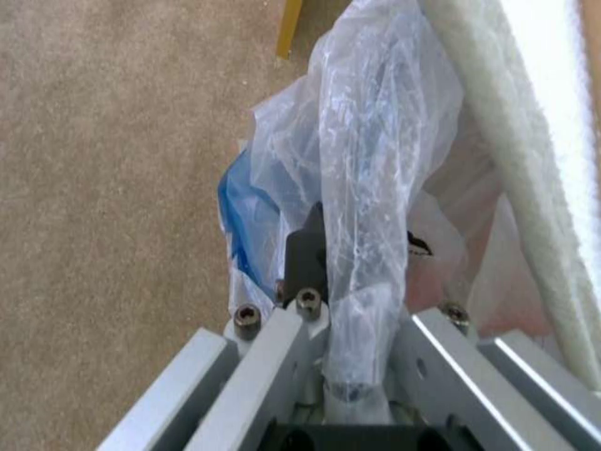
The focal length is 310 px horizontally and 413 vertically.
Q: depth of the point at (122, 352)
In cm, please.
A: approx. 37.2 centimetres
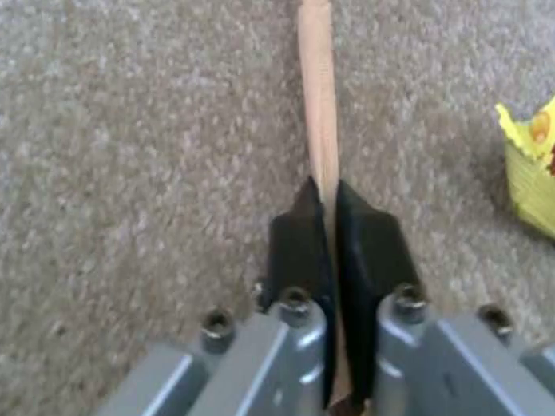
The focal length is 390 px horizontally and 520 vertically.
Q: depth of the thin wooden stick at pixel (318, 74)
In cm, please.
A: approx. 15.5 centimetres
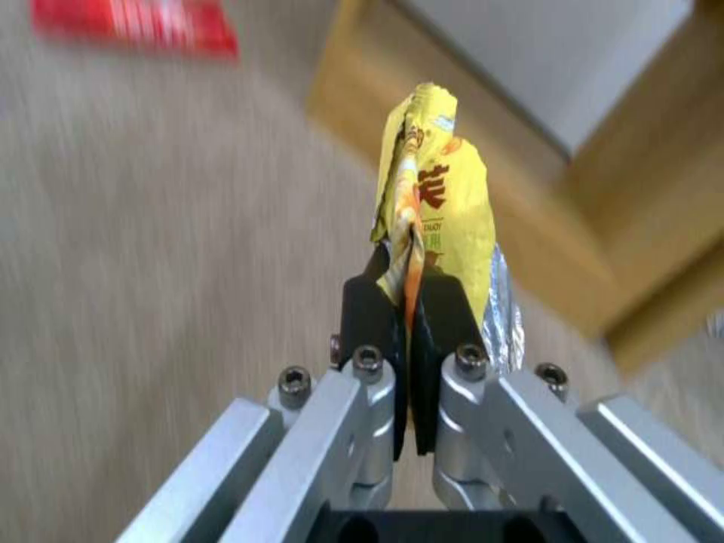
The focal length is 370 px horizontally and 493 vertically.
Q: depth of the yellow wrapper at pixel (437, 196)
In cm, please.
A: approx. 13.8 centimetres
